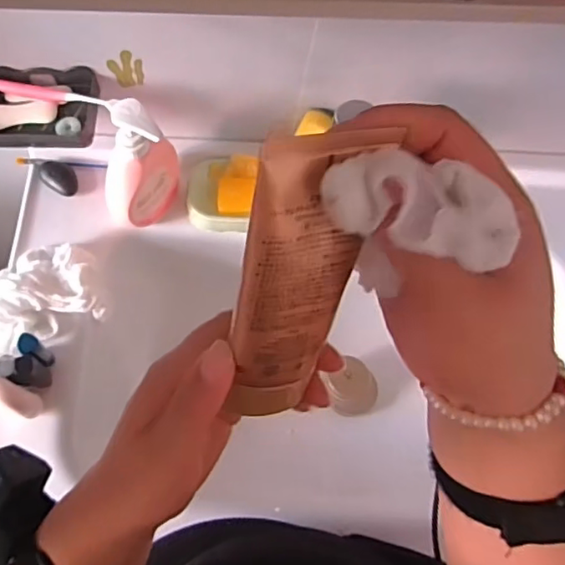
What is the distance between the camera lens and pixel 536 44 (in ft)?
2.32

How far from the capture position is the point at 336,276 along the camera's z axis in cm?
24.0

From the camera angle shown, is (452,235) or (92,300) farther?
(92,300)

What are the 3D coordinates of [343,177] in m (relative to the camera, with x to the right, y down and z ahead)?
(0.019, -0.037, 0.196)

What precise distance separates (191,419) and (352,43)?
0.52 meters

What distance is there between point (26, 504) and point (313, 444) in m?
0.52

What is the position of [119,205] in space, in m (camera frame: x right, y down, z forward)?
(-0.196, -0.093, 0.640)

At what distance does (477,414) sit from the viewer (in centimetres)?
26.1

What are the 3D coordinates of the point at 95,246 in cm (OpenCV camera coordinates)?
(-24.6, -4.8, 70.3)

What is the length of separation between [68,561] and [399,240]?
23.6cm

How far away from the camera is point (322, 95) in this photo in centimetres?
66.3

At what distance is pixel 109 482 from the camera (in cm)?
28.3

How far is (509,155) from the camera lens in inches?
30.51

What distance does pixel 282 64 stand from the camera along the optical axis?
2.157 feet

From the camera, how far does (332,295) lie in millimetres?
244

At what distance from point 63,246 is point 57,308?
91 mm

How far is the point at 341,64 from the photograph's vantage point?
2.118ft

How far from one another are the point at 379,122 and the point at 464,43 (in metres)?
0.54

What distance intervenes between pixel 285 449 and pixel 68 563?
51.8 centimetres
